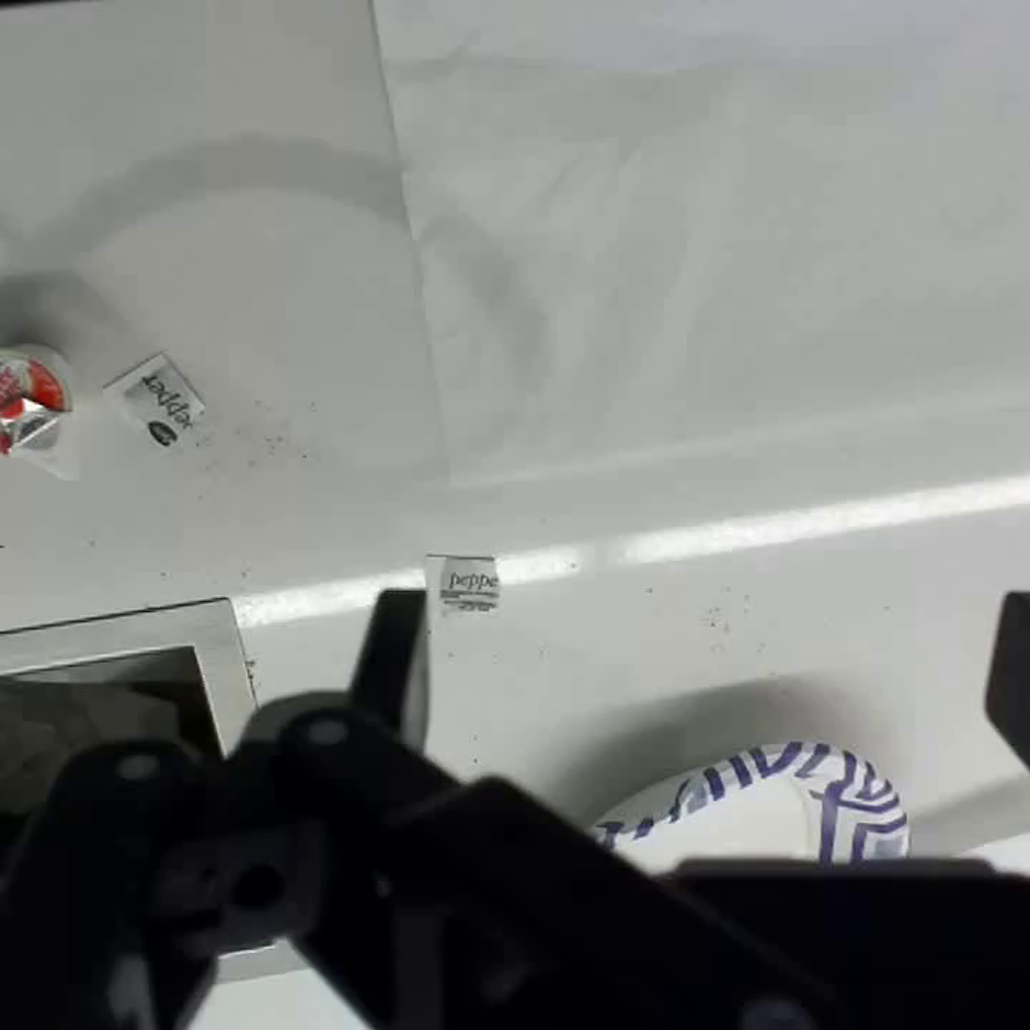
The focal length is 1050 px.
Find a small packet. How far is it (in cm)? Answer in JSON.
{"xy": [150, 395], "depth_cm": 36.6}
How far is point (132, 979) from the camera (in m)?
0.082
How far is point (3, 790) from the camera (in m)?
0.657
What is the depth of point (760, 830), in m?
0.463
